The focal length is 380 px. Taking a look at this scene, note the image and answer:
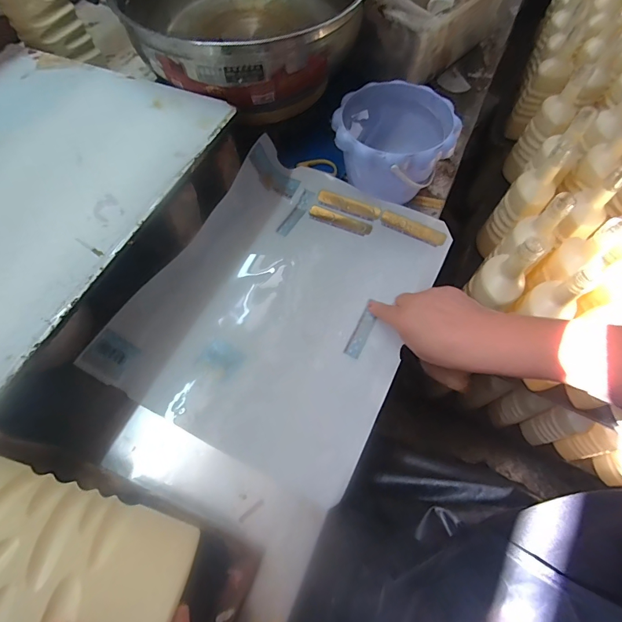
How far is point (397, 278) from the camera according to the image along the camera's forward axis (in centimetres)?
50.2

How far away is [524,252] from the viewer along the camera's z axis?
0.510 metres

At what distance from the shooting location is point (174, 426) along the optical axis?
0.413 meters

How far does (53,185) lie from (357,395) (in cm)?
40.5

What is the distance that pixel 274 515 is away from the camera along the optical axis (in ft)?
1.228

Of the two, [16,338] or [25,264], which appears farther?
[25,264]

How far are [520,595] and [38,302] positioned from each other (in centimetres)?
42.8

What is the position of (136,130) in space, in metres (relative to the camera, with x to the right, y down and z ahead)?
(-0.206, -0.213, 0.443)

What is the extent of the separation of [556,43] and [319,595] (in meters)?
1.150

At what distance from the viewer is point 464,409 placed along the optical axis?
87.6 cm

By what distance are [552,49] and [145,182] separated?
98.0cm

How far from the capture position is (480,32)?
72.0cm

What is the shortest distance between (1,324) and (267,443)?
275 mm

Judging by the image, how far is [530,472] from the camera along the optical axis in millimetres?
1013

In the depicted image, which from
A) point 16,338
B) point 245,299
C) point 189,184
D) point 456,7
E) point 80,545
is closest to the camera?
point 80,545

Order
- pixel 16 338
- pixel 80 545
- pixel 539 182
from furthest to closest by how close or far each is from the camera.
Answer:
pixel 539 182 → pixel 16 338 → pixel 80 545

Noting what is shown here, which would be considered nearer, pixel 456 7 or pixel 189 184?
pixel 189 184

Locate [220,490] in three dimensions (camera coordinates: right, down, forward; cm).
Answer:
(-9.2, 18.3, 38.3)

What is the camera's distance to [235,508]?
376mm

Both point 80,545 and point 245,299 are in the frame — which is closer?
point 80,545

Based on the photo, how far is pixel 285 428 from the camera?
0.410 m

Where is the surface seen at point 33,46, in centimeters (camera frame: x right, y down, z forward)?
(-40.2, -38.3, 54.6)

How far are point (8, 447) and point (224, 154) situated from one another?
37.3 centimetres
